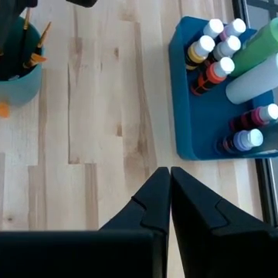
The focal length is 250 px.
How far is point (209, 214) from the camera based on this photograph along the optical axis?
64 mm

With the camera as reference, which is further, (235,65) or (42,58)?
(235,65)

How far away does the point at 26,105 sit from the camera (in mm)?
392

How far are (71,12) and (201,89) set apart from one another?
0.268 meters

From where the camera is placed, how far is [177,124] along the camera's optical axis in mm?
444

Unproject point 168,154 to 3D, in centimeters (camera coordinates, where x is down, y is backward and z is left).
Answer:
(2.8, -44.5, -5.2)

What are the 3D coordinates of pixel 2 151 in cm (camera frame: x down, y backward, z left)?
(1.8, -37.0, 19.7)

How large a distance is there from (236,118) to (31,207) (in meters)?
0.384

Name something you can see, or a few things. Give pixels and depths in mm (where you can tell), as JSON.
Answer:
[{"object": "cup", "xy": [1, 60]}, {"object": "tray", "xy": [188, 116], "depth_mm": 396}]

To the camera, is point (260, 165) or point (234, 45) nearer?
point (234, 45)

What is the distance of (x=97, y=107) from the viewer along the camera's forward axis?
424 millimetres

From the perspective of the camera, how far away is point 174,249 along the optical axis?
0.416m

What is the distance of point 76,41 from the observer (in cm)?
43.5

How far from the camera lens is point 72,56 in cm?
42.8

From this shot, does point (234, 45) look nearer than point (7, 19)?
No

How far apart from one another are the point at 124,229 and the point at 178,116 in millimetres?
387

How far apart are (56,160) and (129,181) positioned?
0.397 ft

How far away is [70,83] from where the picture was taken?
1.373ft
